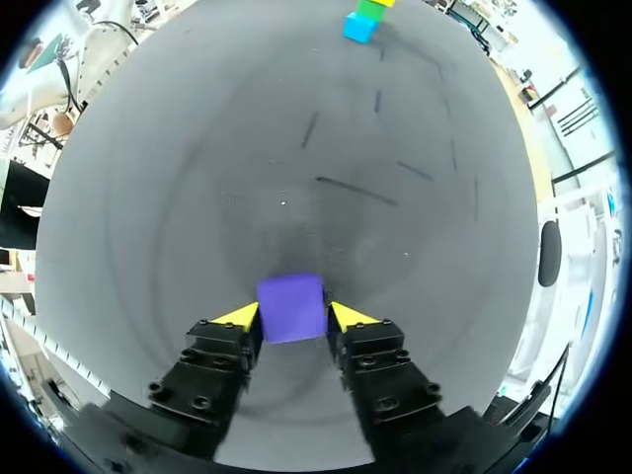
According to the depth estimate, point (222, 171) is 13cm from the camera.
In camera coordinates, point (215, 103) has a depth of 14cm.
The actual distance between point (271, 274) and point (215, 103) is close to 14cm.
